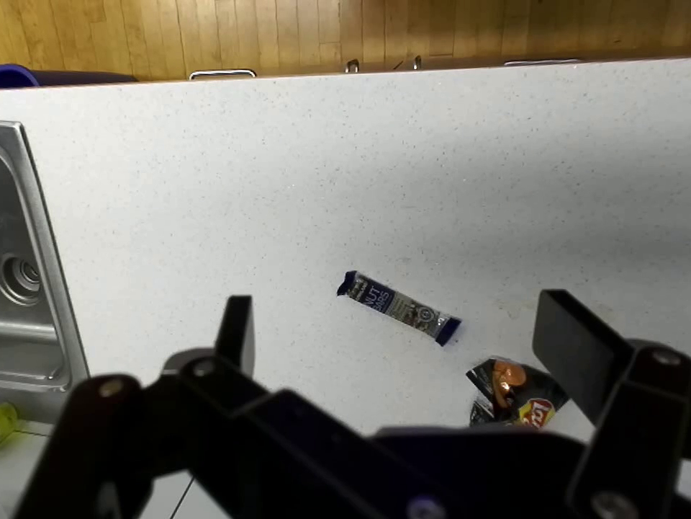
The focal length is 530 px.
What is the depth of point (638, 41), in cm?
123.5
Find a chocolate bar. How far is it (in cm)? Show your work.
Location: (403, 310)
Edge pixels: (343, 280), (453, 334)
Size in pixels = √((453 - 343)² + (334 - 280)²) = 123 px
True size ≈ 16.5 cm
Depth = focal length × true size / size in pixels = 530 × 16.5 / 123 = 71.1 cm
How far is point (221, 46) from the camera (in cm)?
174.3
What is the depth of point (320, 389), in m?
0.81
